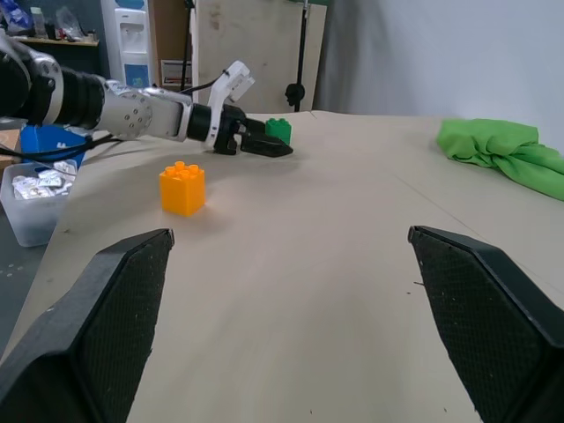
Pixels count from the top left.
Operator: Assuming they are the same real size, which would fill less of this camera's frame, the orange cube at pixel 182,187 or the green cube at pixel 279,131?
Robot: The green cube
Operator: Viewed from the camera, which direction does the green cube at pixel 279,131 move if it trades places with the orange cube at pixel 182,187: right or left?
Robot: Left
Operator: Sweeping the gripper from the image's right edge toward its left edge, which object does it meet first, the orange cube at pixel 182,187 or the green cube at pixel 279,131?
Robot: The green cube
